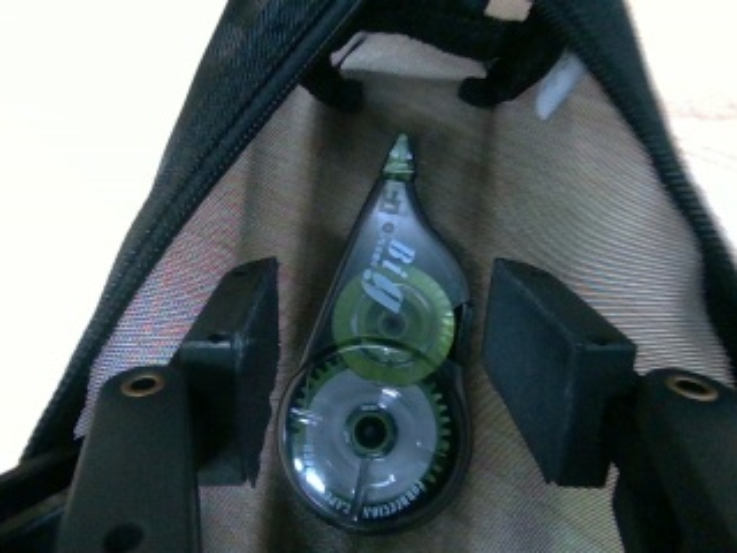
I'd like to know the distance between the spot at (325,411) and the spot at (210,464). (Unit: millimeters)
About 35 mm.

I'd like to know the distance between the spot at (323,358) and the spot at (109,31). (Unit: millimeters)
About 128 mm.

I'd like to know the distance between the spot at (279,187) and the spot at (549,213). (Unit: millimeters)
About 78 mm.

